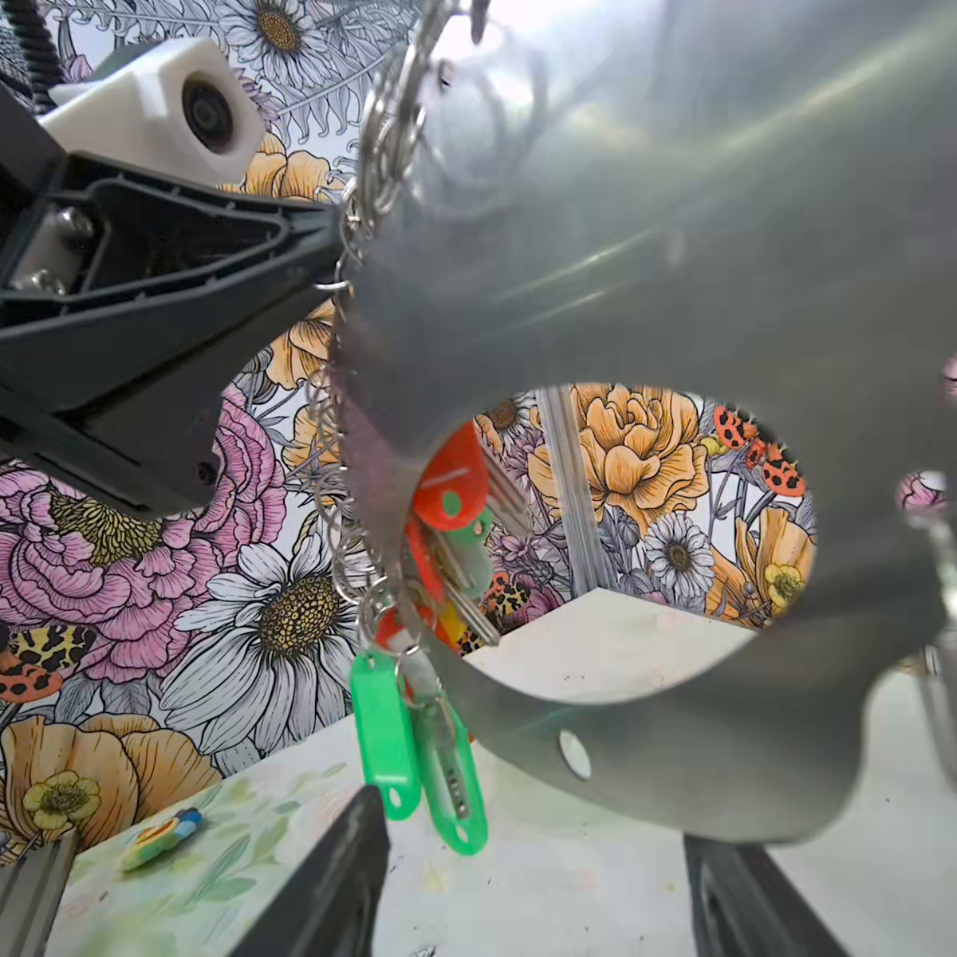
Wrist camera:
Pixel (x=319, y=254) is 35.6 centimetres above the table.
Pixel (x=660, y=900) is 0.0 centimetres above the table.
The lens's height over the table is 31.5 centimetres.
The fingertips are 24.9 centimetres off the table.
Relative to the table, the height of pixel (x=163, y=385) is 33.7 centimetres.
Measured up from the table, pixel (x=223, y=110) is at 43.0 centimetres.
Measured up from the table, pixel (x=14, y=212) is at 38.4 centimetres.
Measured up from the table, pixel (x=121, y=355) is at 34.4 centimetres.
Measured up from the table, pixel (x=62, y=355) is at 34.6 centimetres.
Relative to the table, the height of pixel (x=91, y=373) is 34.2 centimetres.
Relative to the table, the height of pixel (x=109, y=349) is 34.6 centimetres.
